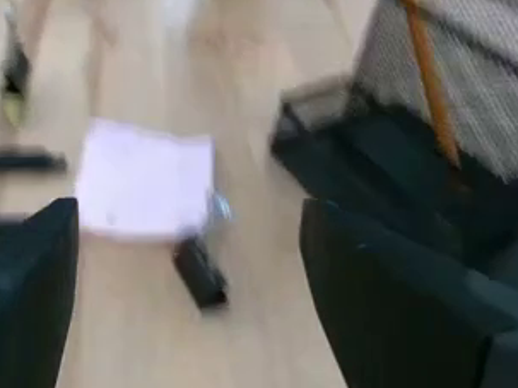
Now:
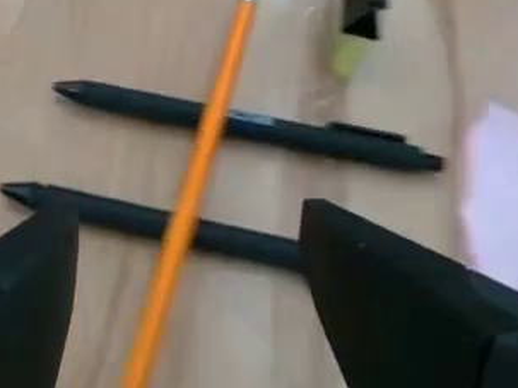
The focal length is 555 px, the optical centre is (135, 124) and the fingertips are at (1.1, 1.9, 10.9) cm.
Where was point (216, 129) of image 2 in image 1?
out of view
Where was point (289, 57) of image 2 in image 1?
out of view
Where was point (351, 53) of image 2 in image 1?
[13, 109]
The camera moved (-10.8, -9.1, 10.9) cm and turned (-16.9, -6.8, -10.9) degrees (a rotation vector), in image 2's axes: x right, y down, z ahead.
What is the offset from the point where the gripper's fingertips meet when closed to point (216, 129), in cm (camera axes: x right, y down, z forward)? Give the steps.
Match in image 1: out of view, so can't triangulate
Depth by eye ≈ 19.6 cm
Right of the camera = (x - centre x) · depth / focal length = (216 - 135) · 19.6 / 555 = 2.9 cm
Down from the camera = (y - centre y) · depth / focal length = (129 - 124) · 19.6 / 555 = 0.2 cm
Offset = (right, down, depth) - fingertips = (2.9, 0.2, 19.6) - (1.1, 1.9, 10.9) = (1.8, -1.7, 8.7) cm
Would the fingertips close on that exact spot? no
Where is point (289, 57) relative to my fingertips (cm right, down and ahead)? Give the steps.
Match in image 1: out of view, so can't triangulate
Depth by eye ≈ 22.9 cm
Right of the camera = (x - centre x) · depth / focal length = (289 - 135) · 22.9 / 555 = 6.4 cm
Down from the camera = (y - centre y) · depth / focal length = (57 - 124) · 22.9 / 555 = -2.8 cm
Offset = (right, down, depth) - fingertips = (6.4, -2.8, 22.9) - (1.1, 1.9, 10.9) = (5.3, -4.7, 12.0) cm
Would the fingertips close on that exact spot? no
